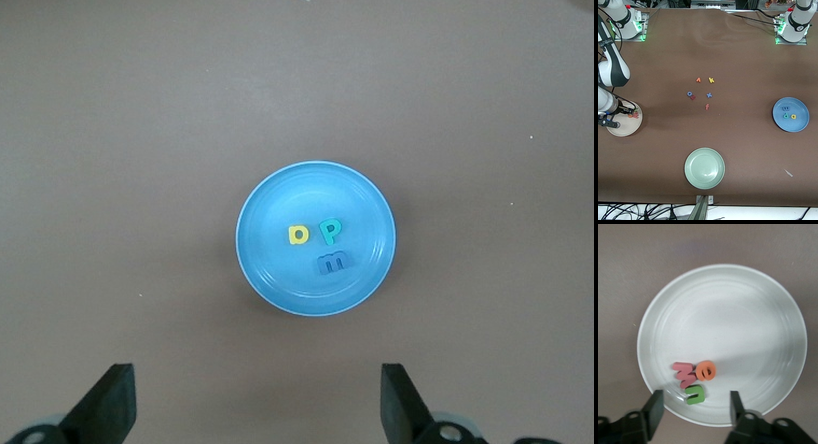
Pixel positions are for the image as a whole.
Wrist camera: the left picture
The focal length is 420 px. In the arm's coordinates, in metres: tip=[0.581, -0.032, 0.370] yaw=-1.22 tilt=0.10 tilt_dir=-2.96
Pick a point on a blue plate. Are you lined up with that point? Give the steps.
Blue plate: pixel (266, 264)
Where the gripper would land: (282, 211)
Gap right in the image ≈ -0.021 m
Gap up in the image ≈ -0.068 m
Image right, in the arm's axes = (cos(yaw), sin(yaw)) = (cos(-1.22), sin(-1.22)) = (0.344, -0.939)
Image up, in the arm's axes = (-sin(yaw), cos(yaw)) = (0.939, 0.344)
Move = gap right × image right + gap up × image up = -0.021 × (0.344, -0.939) + (-0.068) × (0.939, 0.344) = (-0.071, -0.004) m
Goal = tip + move = (0.581, -0.032) + (-0.071, -0.004) = (0.510, -0.036) m
Length of the move = √((-0.071)² + (-0.004)²) = 0.071 m
Lined up (within 0.02 m)? 0.071 ≥ 0.02, so no
